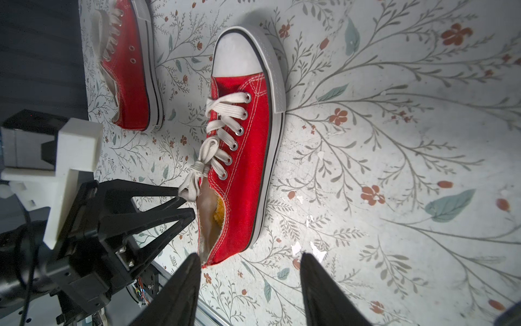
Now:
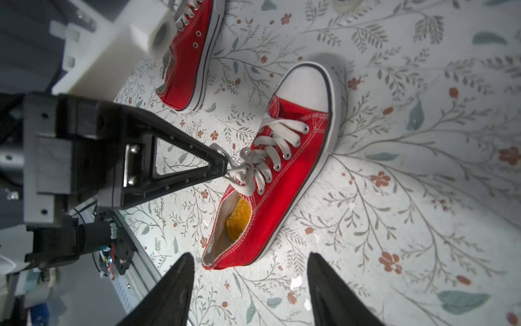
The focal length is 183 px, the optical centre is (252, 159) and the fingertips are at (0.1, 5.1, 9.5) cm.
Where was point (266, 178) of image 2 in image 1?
[225, 161]
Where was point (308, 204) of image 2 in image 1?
[282, 170]
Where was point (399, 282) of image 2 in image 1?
[386, 211]
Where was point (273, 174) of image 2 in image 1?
[231, 154]
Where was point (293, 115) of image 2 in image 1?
[231, 89]
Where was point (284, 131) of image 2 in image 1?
[226, 108]
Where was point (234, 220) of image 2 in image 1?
[221, 212]
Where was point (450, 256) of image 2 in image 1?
[425, 165]
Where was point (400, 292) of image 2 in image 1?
[390, 220]
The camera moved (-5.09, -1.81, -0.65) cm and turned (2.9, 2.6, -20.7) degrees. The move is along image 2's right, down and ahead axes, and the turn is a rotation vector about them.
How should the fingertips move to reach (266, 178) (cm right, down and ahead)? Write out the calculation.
In image 1: (225, 161)
Lens distortion: small
Corrected for the turn = (225, 161) rotated by (-2.9, -2.6, 20.7) degrees = (216, 159)
Shift in x = 216 − 266 = -50 px
Pixels from centre = 216 − 252 = -36 px
Depth = (focal length × move right − pixels from centre × move ahead) ÷ shift = (183 × (-5.09) − (-36) × (-0.65)) ÷ (-50) = (-931.47 − 23.4) ÷ (-50) = -954.87 ÷ (-50) = 19.1 cm
Right of the camera ≈ 1.5 cm
Down from the camera ≈ 1.8 cm
Offset = (right, down, depth) − fingertips = (1.5, 1.8, 19.1) − (0.1, 5.1, 9.5) = (1.4, -3.3, 9.6) cm
Between the fingers? no
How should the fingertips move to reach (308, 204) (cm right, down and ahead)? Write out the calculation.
In image 1: (282, 170)
Lens distortion: small
Corrected for the turn = (282, 170) rotated by (-2.9, -2.6, 20.7) degrees = (266, 187)
Shift in x = 266 − 308 = -42 px
Pixels from centre = 266 − 252 = 14 px
Depth = (focal length × move right − pixels from centre × move ahead) ÷ shift = (183 × (-5.09) − 14 × (-0.65)) ÷ (-42) = (-931.47 − (-9.1)) ÷ (-42) = -922.37 ÷ (-42) = 22.0 cm
Right of the camera ≈ 6.7 cm
Down from the camera ≈ 5.0 cm
Offset = (right, down, depth) − fingertips = (6.7, 5.0, 22.0) − (0.1, 5.1, 9.5) = (6.6, -0.1, 12.5) cm
Between the fingers? no
